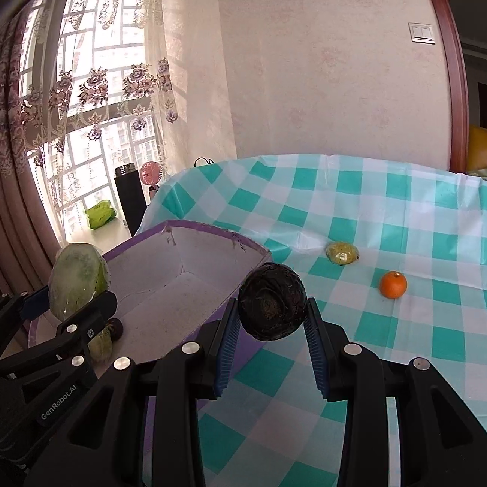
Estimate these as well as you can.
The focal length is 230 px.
Which is wider when you consider the real objects, the yellow-green fruit located at (339, 252) or the dark fruit located at (273, 300)?

the yellow-green fruit

If the dark fruit located at (273, 300) marks the destination, how far should the yellow-green fruit located at (339, 252) travel left/right, up/down and forward/back as the camera sees it?

12.5 cm to the left / 1.8 cm down / 30.5 cm back

Which side is the orange located at (393, 283) on compared to the dark fruit located at (273, 300) in the image, right or left?

right

Looking at the orange located at (393, 283), would the dark fruit located at (273, 300) have to come closer to the camera or go farther from it to end up there?

farther

